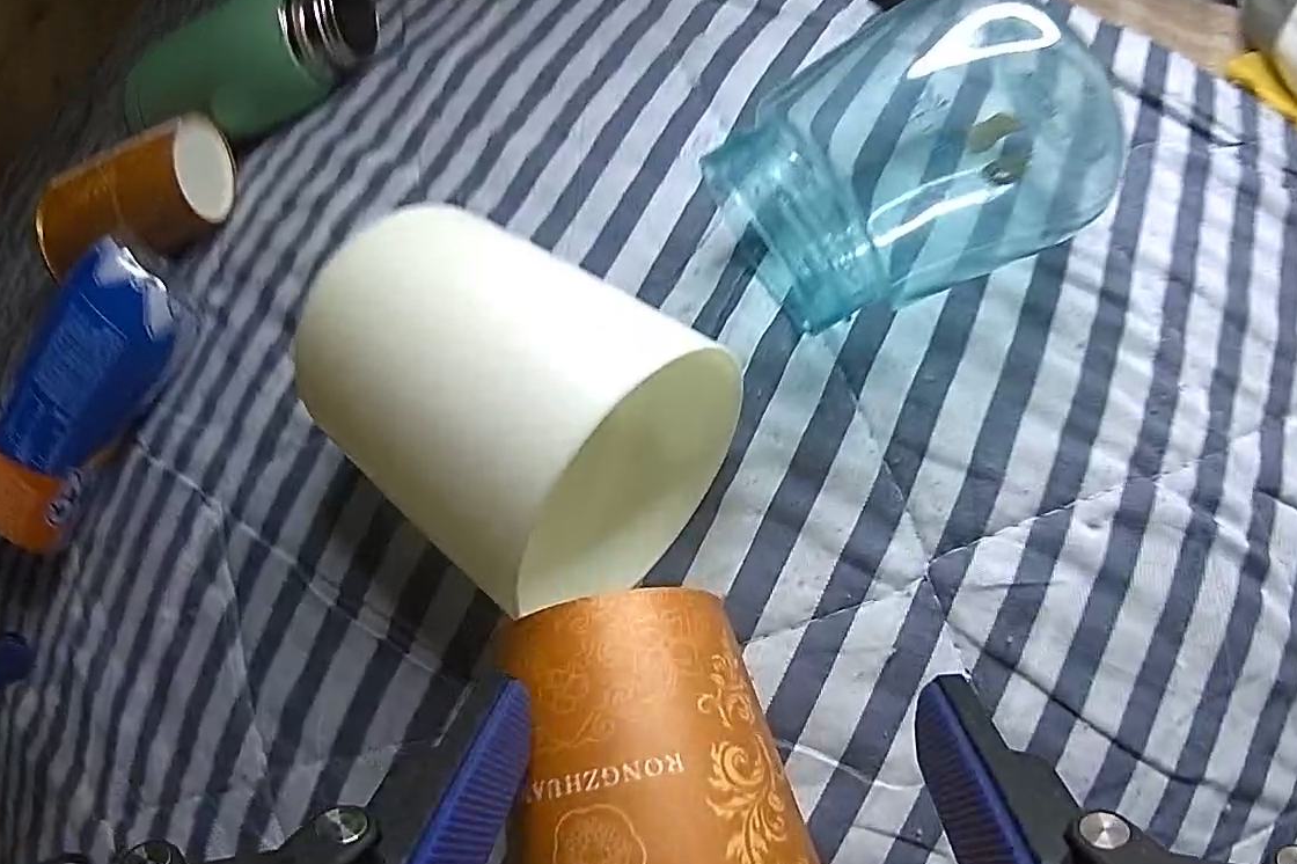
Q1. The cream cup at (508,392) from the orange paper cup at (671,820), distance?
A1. 8.2cm

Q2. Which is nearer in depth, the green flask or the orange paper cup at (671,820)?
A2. the orange paper cup

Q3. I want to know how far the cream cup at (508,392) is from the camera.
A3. 12.7cm

